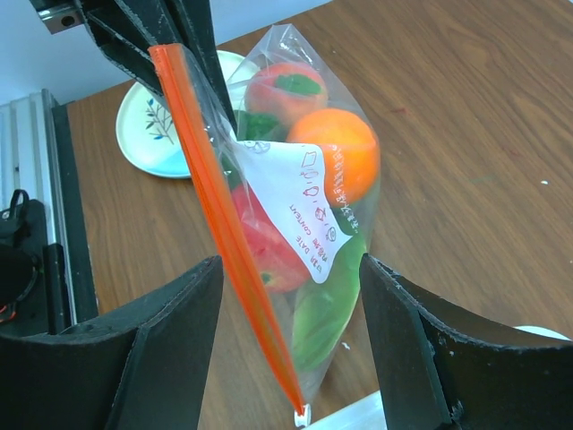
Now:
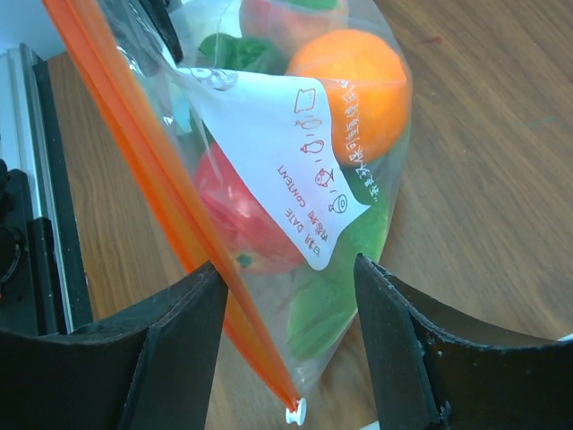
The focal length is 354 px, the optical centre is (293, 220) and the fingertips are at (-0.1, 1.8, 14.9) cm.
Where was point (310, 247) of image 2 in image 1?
[314, 265]
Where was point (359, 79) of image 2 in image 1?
[343, 143]
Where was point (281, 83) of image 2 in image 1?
[295, 148]
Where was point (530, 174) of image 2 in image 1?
[474, 219]
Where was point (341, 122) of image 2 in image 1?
[331, 173]
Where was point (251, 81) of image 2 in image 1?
[276, 148]
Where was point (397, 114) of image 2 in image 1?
[369, 168]
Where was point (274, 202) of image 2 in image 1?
[288, 231]
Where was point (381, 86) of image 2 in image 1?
[359, 148]
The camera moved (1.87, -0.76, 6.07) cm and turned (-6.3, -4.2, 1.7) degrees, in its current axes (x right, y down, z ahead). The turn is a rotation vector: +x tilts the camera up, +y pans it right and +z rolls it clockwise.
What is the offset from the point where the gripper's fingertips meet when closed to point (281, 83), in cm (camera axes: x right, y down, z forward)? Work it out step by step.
Same point in image 1: (295, 148)
Lens distortion: small
Without the rotation = (295, 148) rotated by (6.3, 4.2, -1.7) degrees = (319, 106)
Disparity in x = 319 - 281 = 38 px
Pixels from centre = 319 - 293 = 26 px
Depth = (focal length × move right - pixels from centre × move ahead) / disparity = (354 × 1.87 - 26 × 6.07) / 38 = (661.98 - 157.82) / 38 = 504.16 / 38 = 13.3 cm
Right of the camera = (x - centre x) × depth / focal length = (281 - 293) × 13.3 / 354 = -0.5 cm
Down from the camera = (y - centre y) × depth / focal length = (83 - 220) × 13.3 / 354 = -5.1 cm
From the fingertips = (right, down, depth) - fingertips = (-0.5, -5.1, 13.3) - (-0.1, 1.8, 14.9) = (-0.4, -6.9, -1.6) cm
Between the fingers? no
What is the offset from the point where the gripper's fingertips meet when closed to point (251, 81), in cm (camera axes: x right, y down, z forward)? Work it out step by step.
Same point in image 1: (276, 148)
Lens distortion: small
Without the rotation = (276, 148) rotated by (6.3, 4.2, -1.7) degrees = (299, 107)
Disparity in x = 299 - 251 = 48 px
Pixels from centre = 299 - 293 = 6 px
Depth = (focal length × move right - pixels from centre × move ahead) / disparity = (354 × 1.87 - 6 × 6.07) / 48 = (661.98 - 36.42) / 48 = 625.56 / 48 = 13.0 cm
Right of the camera = (x - centre x) × depth / focal length = (251 - 293) × 13.0 / 354 = -1.5 cm
Down from the camera = (y - centre y) × depth / focal length = (81 - 220) × 13.0 / 354 = -5.1 cm
From the fingertips = (right, down, depth) - fingertips = (-1.5, -5.1, 13.0) - (-0.1, 1.8, 14.9) = (-1.4, -6.9, -1.9) cm
Between the fingers? no
